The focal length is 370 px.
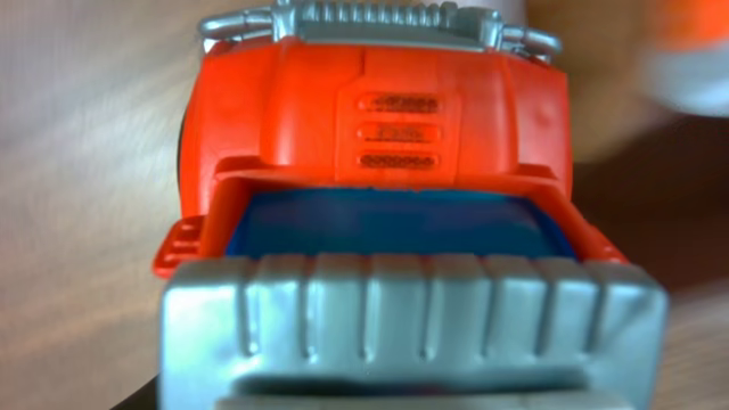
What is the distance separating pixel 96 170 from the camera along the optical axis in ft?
0.77

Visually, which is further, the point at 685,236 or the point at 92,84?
the point at 685,236

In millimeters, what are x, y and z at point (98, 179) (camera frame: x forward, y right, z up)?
(236, -172, 17)

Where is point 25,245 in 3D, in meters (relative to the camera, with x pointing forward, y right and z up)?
(0.248, -0.230, -0.027)

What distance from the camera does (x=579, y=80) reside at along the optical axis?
0.22 metres

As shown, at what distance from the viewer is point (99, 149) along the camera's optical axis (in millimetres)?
231

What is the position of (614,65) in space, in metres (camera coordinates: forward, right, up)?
(0.218, 0.148, 0.084)

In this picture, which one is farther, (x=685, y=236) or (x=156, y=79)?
(x=685, y=236)

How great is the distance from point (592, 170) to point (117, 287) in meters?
0.33

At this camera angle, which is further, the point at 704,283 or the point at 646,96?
the point at 704,283

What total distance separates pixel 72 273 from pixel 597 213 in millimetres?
358

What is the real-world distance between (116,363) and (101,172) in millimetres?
145

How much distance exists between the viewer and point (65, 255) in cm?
25.0

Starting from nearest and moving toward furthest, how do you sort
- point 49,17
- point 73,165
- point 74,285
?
1. point 49,17
2. point 73,165
3. point 74,285

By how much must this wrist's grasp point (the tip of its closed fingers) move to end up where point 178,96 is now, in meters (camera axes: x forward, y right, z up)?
(0.128, -0.112, 0.100)

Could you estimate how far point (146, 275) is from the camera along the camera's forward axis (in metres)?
0.25

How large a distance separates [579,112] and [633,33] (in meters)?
0.05

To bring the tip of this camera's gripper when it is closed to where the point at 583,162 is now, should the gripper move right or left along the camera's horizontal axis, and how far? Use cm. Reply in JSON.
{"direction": "right", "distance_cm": 13.9}

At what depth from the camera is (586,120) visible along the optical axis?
22.6cm

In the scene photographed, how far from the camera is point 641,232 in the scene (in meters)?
0.25

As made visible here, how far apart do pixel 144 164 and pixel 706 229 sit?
0.37 m

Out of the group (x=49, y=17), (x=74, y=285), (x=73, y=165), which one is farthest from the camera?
(x=74, y=285)

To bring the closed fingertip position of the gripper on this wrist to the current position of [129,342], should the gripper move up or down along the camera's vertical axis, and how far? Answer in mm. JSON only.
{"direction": "down", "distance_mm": 66}

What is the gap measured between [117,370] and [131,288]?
0.233ft

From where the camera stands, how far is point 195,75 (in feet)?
0.72

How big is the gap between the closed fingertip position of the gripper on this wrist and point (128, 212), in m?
0.22

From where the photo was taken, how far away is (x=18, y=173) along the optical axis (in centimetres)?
23.5
